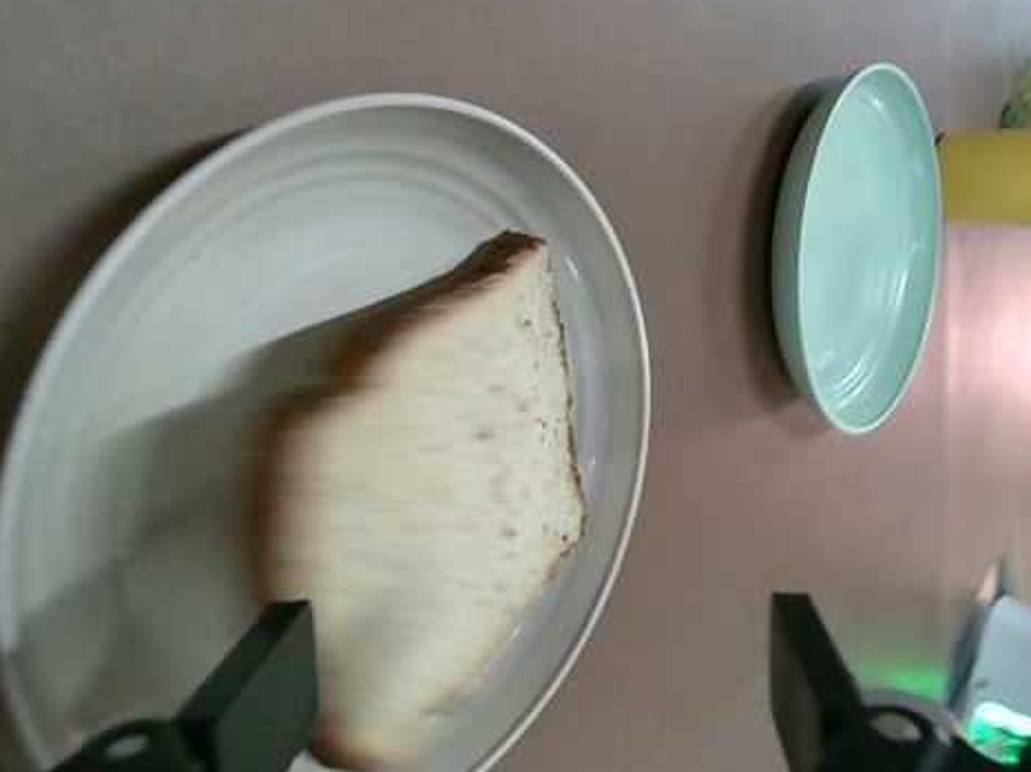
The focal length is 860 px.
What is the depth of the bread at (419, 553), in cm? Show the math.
True span ~ 9.1 cm
Opposite edges: (390, 302), (439, 715)
Apparent span = sqrt((439 - 390)**2 + (715 - 302)**2) = 416 px
Distance = focal length * true span / apparent span = 860 * 9.1 / 416 = 18.8 cm
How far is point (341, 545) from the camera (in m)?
0.17
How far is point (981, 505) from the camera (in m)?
0.81
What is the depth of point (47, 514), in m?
0.17
